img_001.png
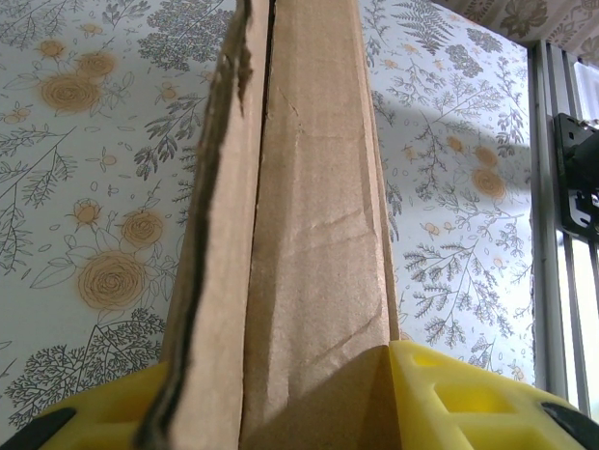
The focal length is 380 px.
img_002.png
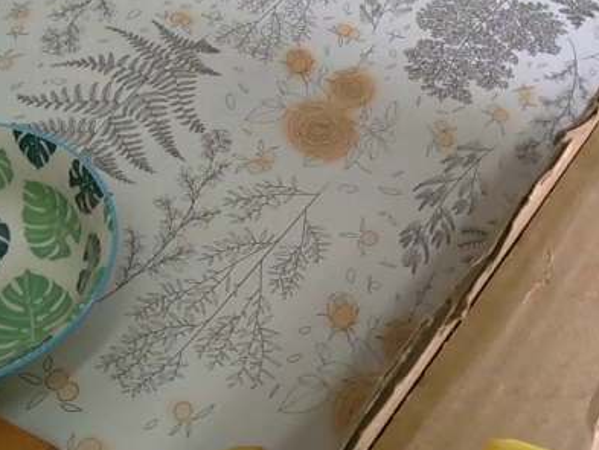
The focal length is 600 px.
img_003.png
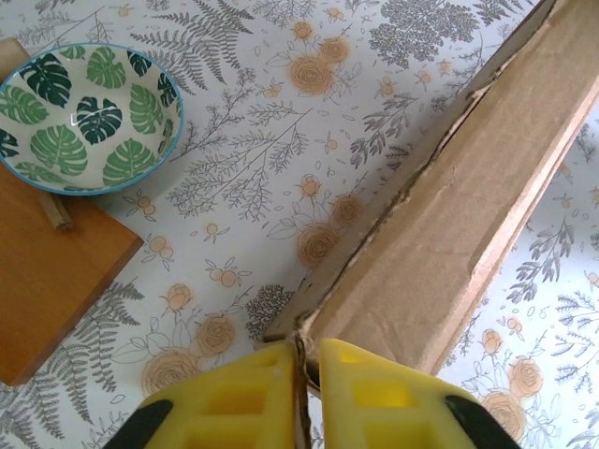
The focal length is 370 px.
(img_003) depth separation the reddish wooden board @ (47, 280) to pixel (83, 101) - 1.7 inches
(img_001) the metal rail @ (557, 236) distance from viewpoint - 14.9 inches
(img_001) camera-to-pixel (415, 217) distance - 13.3 inches
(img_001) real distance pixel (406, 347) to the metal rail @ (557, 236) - 14.8 inches
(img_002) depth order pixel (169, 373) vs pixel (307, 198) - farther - Pixel (307, 198)
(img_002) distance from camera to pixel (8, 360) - 9.9 inches
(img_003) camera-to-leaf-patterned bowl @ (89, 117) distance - 11.5 inches
